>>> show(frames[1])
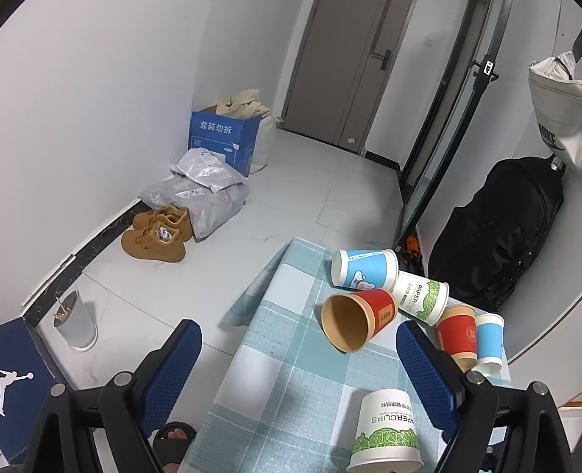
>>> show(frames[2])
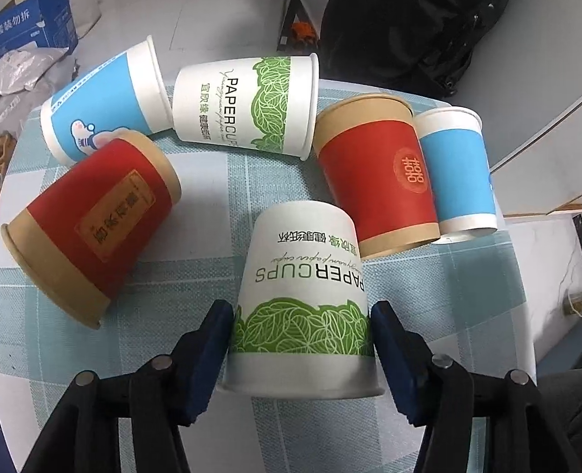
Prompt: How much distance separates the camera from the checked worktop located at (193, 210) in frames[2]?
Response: 6.2 inches.

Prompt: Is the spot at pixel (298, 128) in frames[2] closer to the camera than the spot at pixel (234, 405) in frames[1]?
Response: Yes.

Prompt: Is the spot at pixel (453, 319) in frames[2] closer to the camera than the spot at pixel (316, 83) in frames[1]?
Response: Yes.

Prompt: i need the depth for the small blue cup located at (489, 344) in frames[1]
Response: 10.6 inches.

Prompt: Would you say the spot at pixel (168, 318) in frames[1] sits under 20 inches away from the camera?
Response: No.

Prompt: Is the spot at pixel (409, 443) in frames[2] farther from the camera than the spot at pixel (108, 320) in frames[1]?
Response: No.

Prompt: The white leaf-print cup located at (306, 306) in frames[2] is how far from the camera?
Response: 3.6 inches.

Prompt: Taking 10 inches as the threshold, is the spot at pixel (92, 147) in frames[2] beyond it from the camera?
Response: No.

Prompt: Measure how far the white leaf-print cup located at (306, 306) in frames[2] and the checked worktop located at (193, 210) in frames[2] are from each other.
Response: 3.9 inches.

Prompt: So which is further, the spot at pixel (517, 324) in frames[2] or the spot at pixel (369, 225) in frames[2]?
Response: The spot at pixel (517, 324) in frames[2].

